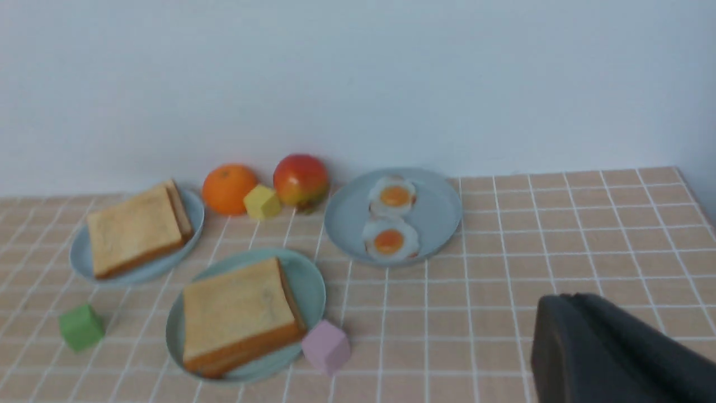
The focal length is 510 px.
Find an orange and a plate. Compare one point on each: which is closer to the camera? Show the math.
Orange: at (230, 182), depth: about 72.4 cm
Plate: at (302, 272), depth: about 63.7 cm
Comparison: 63.7 < 72.4
Answer: plate
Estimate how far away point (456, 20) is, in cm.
59.7
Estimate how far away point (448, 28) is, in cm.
60.4
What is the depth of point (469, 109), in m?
0.673
